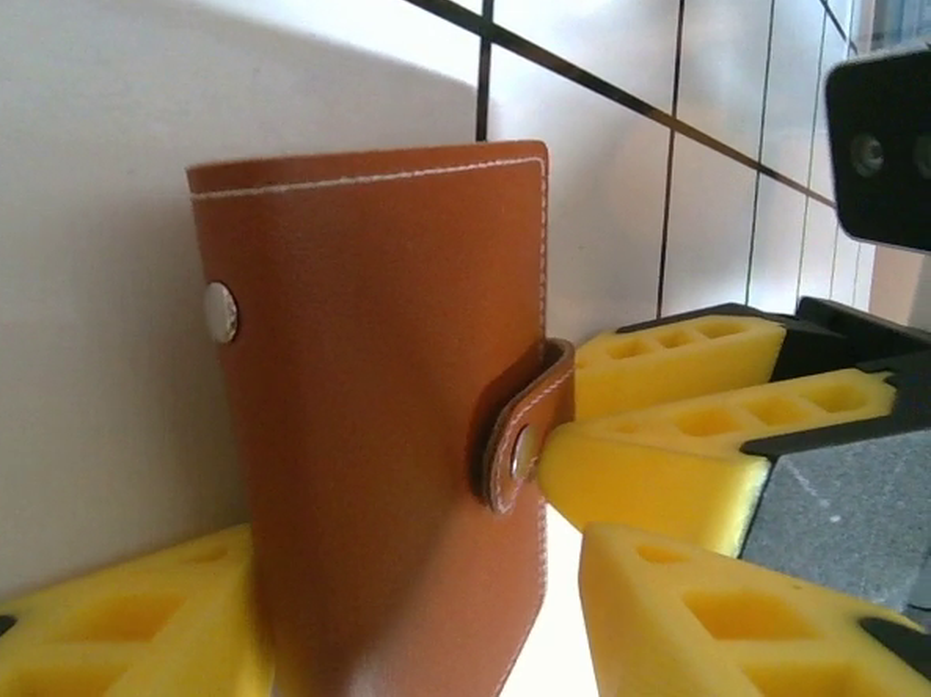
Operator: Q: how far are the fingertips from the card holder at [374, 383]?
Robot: Close to 3.2 centimeters.
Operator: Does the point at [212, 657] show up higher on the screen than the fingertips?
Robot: No.
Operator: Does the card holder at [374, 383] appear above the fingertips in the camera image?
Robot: Yes.
